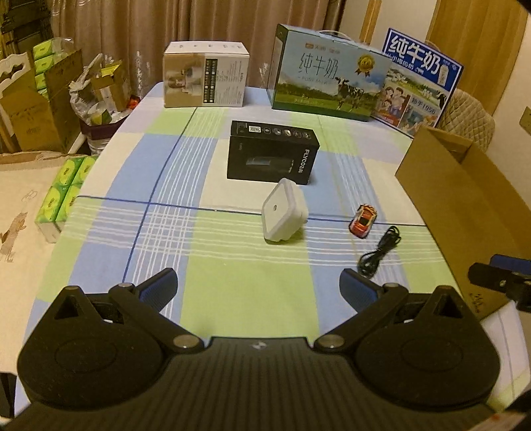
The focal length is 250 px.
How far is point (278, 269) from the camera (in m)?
0.290
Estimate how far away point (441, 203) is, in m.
0.338
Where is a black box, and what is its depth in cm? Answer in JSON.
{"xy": [271, 153], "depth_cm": 34.7}
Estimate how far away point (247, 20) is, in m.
1.084
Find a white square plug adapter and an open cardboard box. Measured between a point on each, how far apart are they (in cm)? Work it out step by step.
White square plug adapter: pixel (284, 211), depth ≈ 29.1 cm
Open cardboard box: pixel (465, 206), depth ≈ 28.5 cm
Difference in the image plane ≈ 28.5 cm
Depth difference = 29.1 − 28.5 = 0.6 cm
Straight-line distance = √(difference in the image plane² + depth difference²) = √(28.5² + 0.6²) = 28.5 cm
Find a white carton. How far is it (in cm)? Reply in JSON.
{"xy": [206, 75], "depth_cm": 46.4}
